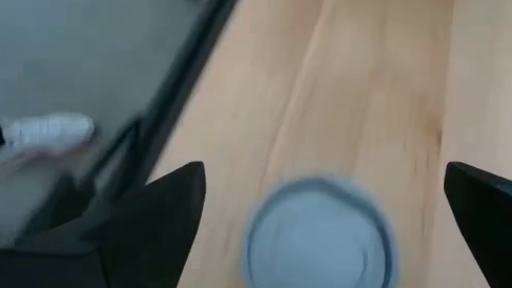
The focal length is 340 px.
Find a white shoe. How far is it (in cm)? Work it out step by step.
Location: (44, 136)
Opposite edges: (34, 118), (41, 155)
Size in the image = √((41 − 34)² + (155 − 118)²) = 38 px
True size ≈ 11.0 cm
Depth = focal length × true size / size in the image = 340 × 11.0 / 38 = 98.4 cm
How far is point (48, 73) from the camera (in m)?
1.156
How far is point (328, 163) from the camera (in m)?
0.191
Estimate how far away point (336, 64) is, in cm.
22.3
